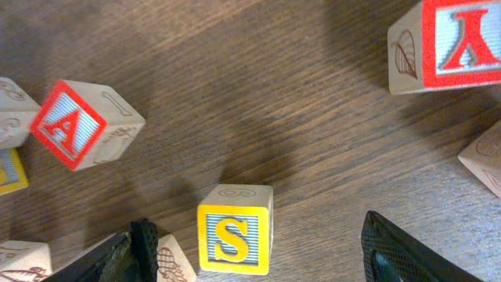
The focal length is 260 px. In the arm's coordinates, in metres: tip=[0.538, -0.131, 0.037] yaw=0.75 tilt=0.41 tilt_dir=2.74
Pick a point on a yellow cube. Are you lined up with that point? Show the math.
Yellow cube: pixel (12, 176)
Where the gripper would land: (251, 223)
Error right in the image: about -0.149 m
Error up in the image: about 0.007 m
Image right, in the arm's axes = (cos(yaw), sin(yaw)) = (cos(0.75), sin(0.75)) = (0.732, 0.682)
Image up, in the arm's axes = (-sin(yaw), cos(yaw)) = (-0.682, 0.732)
Move = error right * image right + error up * image up = -0.149 * (0.732, 0.682) + 0.007 * (-0.682, 0.732) = (-0.114, -0.096) m
Target = tip + move = (0.538, -0.131) + (-0.114, -0.096) = (0.424, -0.227) m
Distance to move = sqrt((-0.114)^2 + (-0.096)^2) = 0.149 m
Lined up (within 0.02 m)? 0.149 >= 0.02, so no
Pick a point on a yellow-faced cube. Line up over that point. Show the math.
Yellow-faced cube: pixel (236, 208)
Where the gripper would land: (251, 223)
Error right in the image: about -0.007 m
Error up in the image: about 0.006 m
Image right, in the arm's axes = (cos(yaw), sin(yaw)) = (cos(0.75), sin(0.75)) = (0.732, 0.682)
Image up, in the arm's axes = (-sin(yaw), cos(yaw)) = (-0.682, 0.732)
Move = error right * image right + error up * image up = -0.007 * (0.732, 0.682) + 0.006 * (-0.682, 0.732) = (-0.009, 0.000) m
Target = tip + move = (0.538, -0.131) + (-0.009, 0.000) = (0.529, -0.131) m
Distance to move = sqrt((-0.009)^2 + 0.000^2) = 0.009 m
Lined up before the move (within 0.02 m)? 0.009 < 0.02, so yes
